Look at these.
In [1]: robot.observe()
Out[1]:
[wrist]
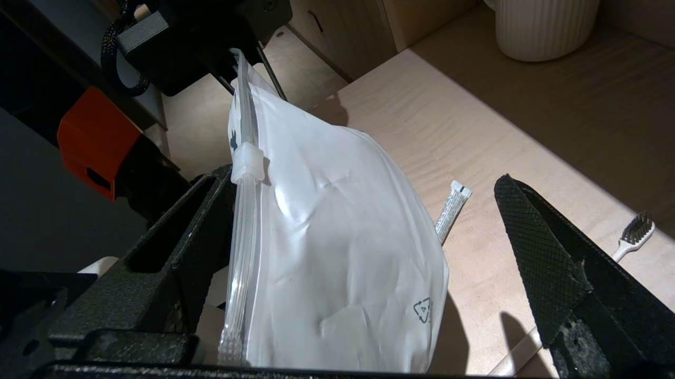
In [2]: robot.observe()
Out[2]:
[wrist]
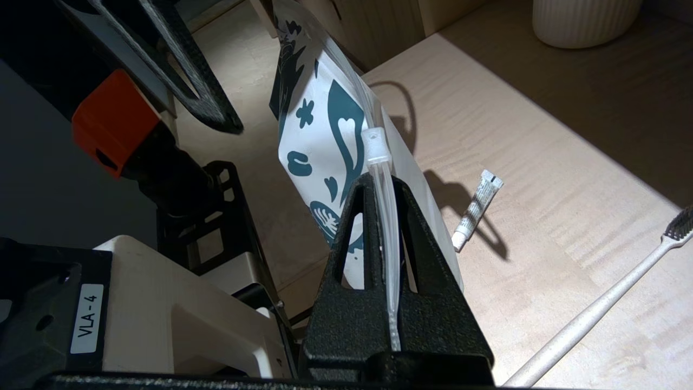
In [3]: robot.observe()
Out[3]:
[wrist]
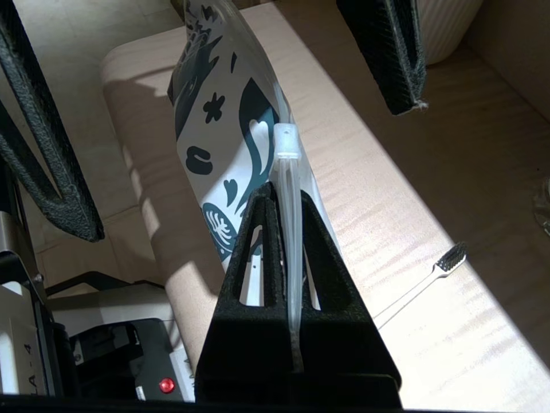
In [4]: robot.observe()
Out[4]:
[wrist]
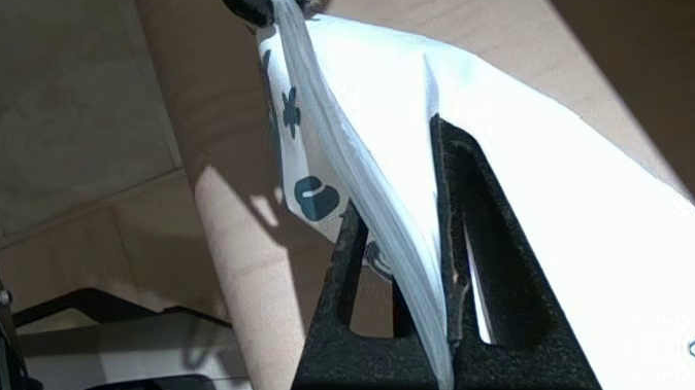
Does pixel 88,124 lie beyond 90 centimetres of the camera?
Yes.
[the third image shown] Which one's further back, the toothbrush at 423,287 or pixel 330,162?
Pixel 330,162.
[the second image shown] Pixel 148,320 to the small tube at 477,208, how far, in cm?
24.5 centimetres.
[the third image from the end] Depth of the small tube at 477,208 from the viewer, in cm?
28.0 centimetres.
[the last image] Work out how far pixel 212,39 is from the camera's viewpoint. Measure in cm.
35.1 centimetres.
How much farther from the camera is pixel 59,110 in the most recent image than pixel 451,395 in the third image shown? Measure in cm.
101.9 centimetres.
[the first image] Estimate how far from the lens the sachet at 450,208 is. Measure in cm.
28.9 centimetres.
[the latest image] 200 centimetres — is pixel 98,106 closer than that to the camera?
Yes.
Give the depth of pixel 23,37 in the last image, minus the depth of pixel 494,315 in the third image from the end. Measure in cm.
110.5 centimetres.
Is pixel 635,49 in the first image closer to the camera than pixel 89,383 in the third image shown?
Yes.
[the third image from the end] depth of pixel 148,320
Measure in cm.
21.6 centimetres.
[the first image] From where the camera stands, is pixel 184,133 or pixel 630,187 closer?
Pixel 630,187.
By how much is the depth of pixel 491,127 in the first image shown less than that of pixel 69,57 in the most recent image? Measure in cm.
97.5 centimetres.
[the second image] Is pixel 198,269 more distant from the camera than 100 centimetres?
No.
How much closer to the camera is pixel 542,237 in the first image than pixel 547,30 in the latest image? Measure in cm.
24.8 centimetres.
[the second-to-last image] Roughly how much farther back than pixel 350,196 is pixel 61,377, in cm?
5.5 centimetres.
